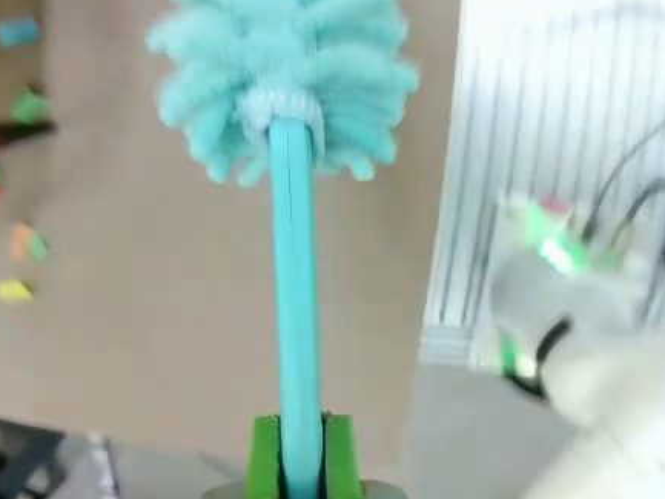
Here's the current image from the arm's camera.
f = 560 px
Any idea how far pixel (92, 261) is from pixel (195, 472)?
Options: 80.2 cm | 146.4 cm
=> 146.4 cm
What is the depth value of pixel (459, 461)?
Options: 325.1 cm | 168.0 cm
=> 168.0 cm
Find the distance between pixel (350, 186) and the camera.
Options: 32.3 cm | 53.5 cm | 19.6 cm | 11.8 cm
=> 53.5 cm
Estimate the true distance between pixel (459, 461) and pixel (502, 465).
Options: 58.3 cm | 29.8 cm | 114.0 cm | 15.2 cm
=> 15.2 cm
Pixel (547, 79) is how far from the camera?
Options: 62.7 cm | 127.0 cm
=> 62.7 cm
Can you measure pixel (547, 79) to pixel (350, 186)?
Options: 19.4 cm | 30.1 cm | 72.2 cm | 46.6 cm
=> 30.1 cm
Pixel (547, 149) and pixel (502, 465): which of them is farther from the lens?
Options: pixel (502, 465) | pixel (547, 149)
=> pixel (502, 465)
